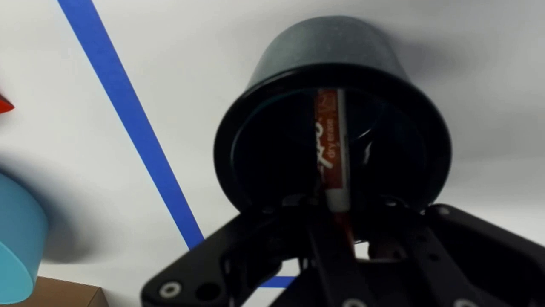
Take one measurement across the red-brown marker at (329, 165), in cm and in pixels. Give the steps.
Real span ≈ 1.5 cm
Endpoints: (317, 166), (348, 164)
Span in the image = √((348 − 317)² + (166 − 164)²) = 31 px
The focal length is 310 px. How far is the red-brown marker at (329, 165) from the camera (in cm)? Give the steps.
Distance = focal length × real span / span in the image = 310 × 1.5 / 31 = 15.0 cm
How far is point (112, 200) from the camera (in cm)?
31.2
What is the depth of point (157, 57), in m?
0.214
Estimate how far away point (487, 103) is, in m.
0.205
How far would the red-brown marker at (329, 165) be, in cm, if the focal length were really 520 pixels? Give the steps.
Distance = focal length × real span / span in the image = 520 × 1.5 / 31 = 25.2 cm
